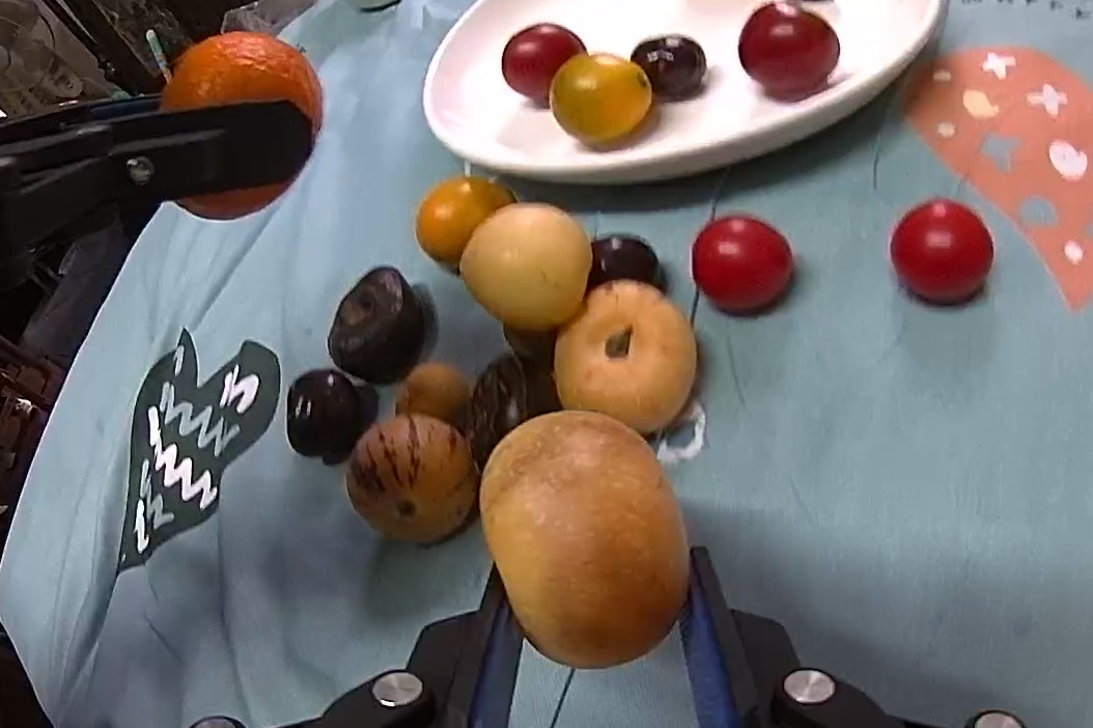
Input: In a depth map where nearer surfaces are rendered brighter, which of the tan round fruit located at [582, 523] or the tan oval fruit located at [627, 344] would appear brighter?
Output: The tan round fruit.
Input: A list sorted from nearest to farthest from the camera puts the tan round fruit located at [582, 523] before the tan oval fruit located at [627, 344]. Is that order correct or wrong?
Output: Correct.
